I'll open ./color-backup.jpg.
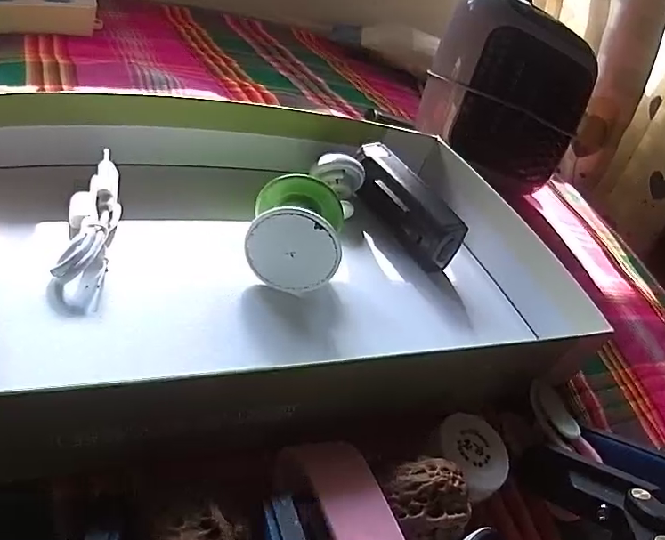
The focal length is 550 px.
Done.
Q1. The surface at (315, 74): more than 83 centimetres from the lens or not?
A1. Nope

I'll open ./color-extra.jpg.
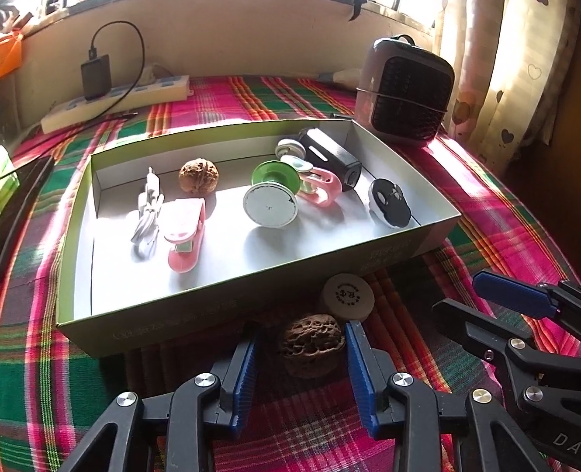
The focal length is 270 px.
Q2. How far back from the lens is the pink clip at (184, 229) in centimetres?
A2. About 13 centimetres.

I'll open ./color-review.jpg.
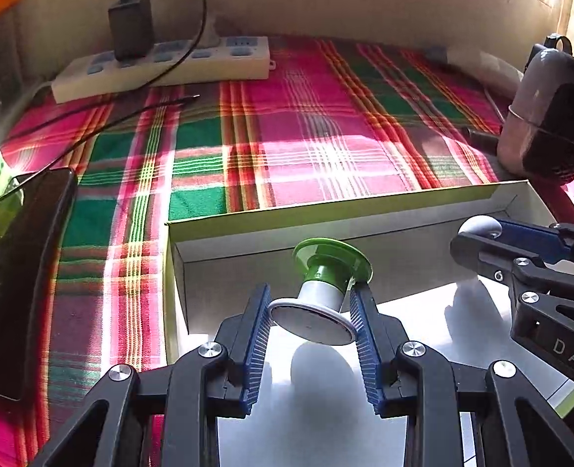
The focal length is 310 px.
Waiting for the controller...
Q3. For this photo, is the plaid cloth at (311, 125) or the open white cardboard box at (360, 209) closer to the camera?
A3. The open white cardboard box is closest.

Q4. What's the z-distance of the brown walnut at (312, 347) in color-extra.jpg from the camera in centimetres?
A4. 10 centimetres or so.

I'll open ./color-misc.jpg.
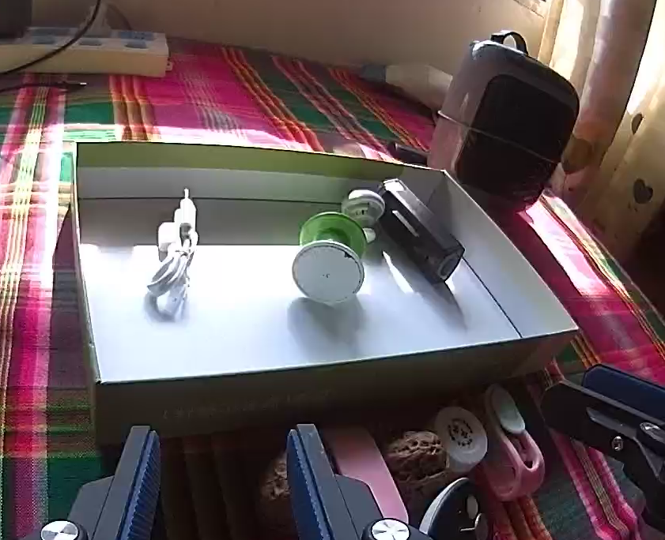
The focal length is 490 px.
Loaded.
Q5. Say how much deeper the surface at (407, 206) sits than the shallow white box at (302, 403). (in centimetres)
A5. 12 centimetres.

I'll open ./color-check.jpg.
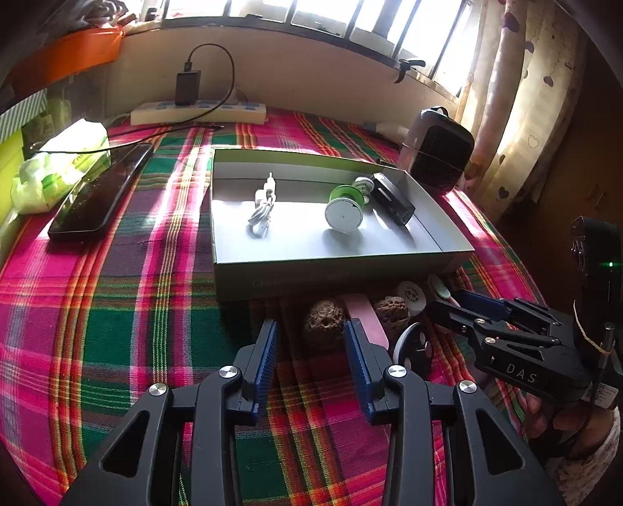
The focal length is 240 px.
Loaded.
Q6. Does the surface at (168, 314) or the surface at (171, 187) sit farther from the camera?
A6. It's the surface at (171, 187).

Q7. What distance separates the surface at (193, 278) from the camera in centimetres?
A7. It's roughly 15 centimetres from the lens.

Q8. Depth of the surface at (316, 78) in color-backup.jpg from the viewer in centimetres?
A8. 44 centimetres from the camera.

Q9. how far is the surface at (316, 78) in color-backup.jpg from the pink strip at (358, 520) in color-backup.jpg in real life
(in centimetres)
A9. Straight line: 39 centimetres.

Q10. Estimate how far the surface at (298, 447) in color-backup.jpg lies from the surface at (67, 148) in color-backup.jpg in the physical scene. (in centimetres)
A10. Somewhere around 16 centimetres.

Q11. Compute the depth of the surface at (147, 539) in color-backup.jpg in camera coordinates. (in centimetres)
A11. It's 10 centimetres away.

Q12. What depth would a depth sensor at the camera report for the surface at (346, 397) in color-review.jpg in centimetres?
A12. The camera is 12 centimetres from the surface at (346, 397) in color-review.jpg.

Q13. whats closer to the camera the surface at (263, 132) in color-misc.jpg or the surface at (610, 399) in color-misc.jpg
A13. Closer: the surface at (610, 399) in color-misc.jpg

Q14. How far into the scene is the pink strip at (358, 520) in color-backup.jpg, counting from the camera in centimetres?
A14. The depth is 12 centimetres.

